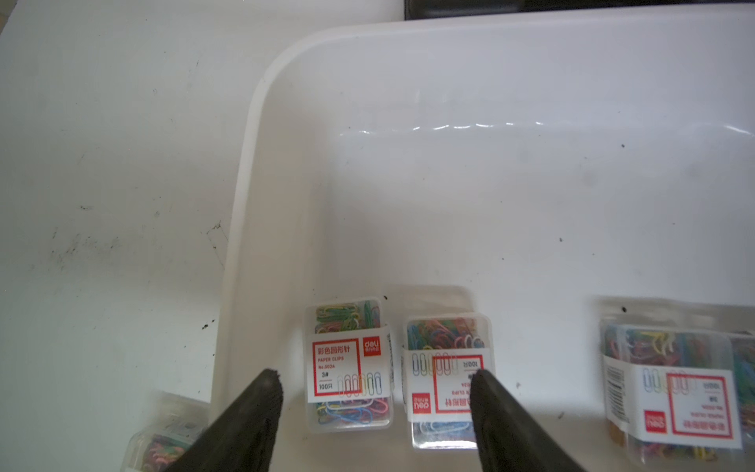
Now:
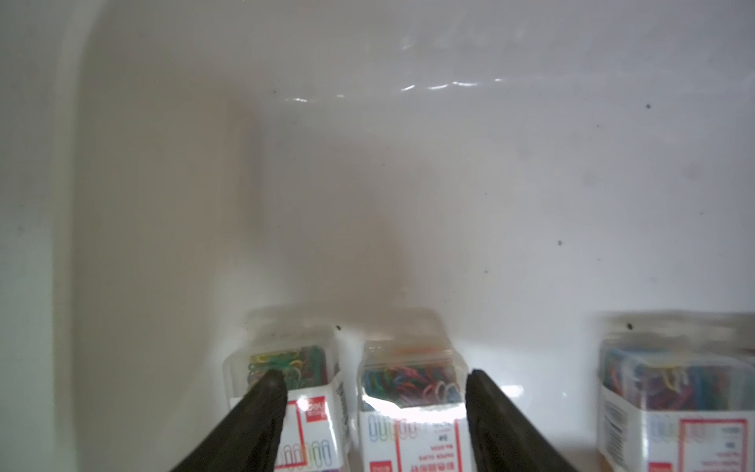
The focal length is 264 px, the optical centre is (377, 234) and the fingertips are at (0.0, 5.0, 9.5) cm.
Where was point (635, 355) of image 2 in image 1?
[627, 326]
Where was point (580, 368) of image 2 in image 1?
[584, 341]
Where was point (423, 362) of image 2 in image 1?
[455, 318]
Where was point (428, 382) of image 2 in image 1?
[458, 335]
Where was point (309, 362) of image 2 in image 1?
[365, 315]
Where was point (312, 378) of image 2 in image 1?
[368, 326]
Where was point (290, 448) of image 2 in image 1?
[349, 377]
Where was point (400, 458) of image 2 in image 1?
[437, 390]
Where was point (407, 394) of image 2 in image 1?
[441, 344]
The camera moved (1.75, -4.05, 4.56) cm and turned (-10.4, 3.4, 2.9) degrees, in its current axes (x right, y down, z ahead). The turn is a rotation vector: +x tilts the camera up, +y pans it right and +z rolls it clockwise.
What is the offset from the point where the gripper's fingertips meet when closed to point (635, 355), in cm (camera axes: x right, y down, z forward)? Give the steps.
In image 1: (627, 326)
Lens distortion: small
Without the rotation = (627, 326) rotated by (10.4, -3.4, -2.9) degrees = (593, 261)
Shift in y = 261 - 355 = -94 px
Pixels from centre = 261 - 234 = 27 px
Depth = (focal length * move down - pixels from centre * move ahead) / shift = (264 * (-4.05) - 27 * 4.56) / (-94) = (-1069.2 - 123.12) / (-94) = -1192.32 / (-94) = 12.7 cm
Right of the camera ≈ 12.5 cm
Down from the camera ≈ 5.4 cm
From the fingertips = (right, down, depth) - fingertips = (12.5, 5.4, 12.7) - (0.0, 5.0, 9.5) = (12.5, 0.4, 3.2) cm
Between the fingers? no
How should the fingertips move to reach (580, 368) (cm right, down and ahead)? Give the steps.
In image 1: (584, 341)
Lens distortion: small
Without the rotation = (584, 341) rotated by (10.4, -3.4, -2.9) degrees = (554, 276)
Shift in y = 276 - 368 = -92 px
Pixels from centre = 276 - 234 = 42 px
Depth = (focal length * move down - pixels from centre * move ahead) / shift = (264 * (-4.05) - 42 * 4.56) / (-92) = (-1069.2 - 191.52) / (-92) = -1260.72 / (-92) = 13.7 cm
Right of the camera ≈ 10.6 cm
Down from the camera ≈ 6.5 cm
From the fingertips = (right, down, depth) - fingertips = (10.6, 6.5, 13.7) - (0.0, 5.0, 9.5) = (10.6, 1.5, 4.2) cm
Between the fingers? no
